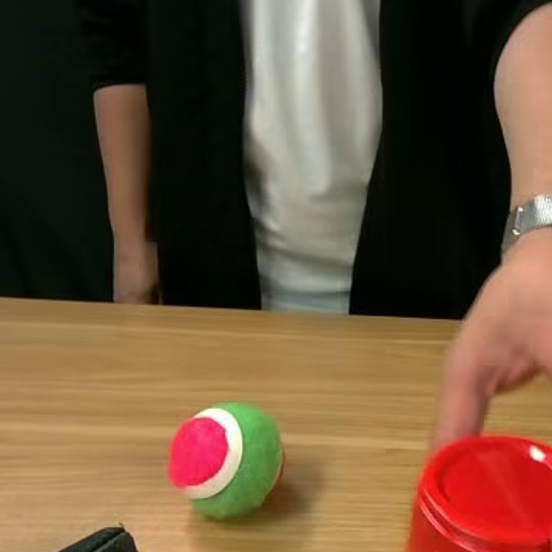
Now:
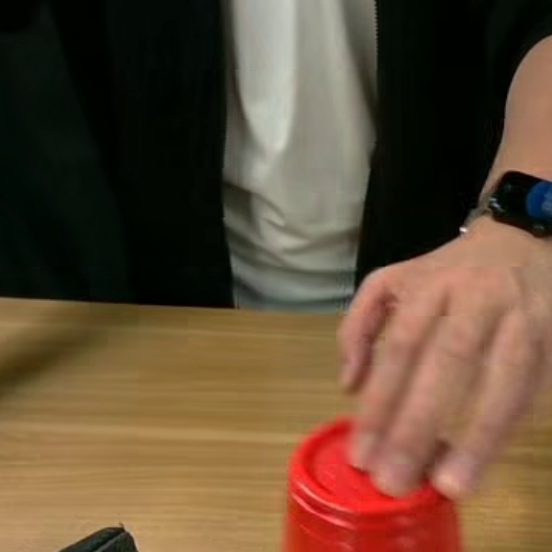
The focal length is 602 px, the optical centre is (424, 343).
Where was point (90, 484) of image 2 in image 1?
[90, 484]
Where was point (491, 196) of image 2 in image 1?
moved
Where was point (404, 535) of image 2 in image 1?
moved
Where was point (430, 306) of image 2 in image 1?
moved
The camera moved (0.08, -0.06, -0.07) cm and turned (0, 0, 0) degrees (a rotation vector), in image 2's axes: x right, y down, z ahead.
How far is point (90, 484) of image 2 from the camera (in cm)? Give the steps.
Same point in image 1: (90, 484)
Lens distortion: small
Without the rotation = (90, 484) rotated by (0, 0, 0) degrees = (90, 484)
Parallax in x = 90 - 90 = 0 px, too small to triangulate
Estimated depth ~ 38.1 cm
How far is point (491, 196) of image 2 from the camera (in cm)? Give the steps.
Same point in image 1: it moved, so can't triangulate
Estimated depth ~ 32.2 cm
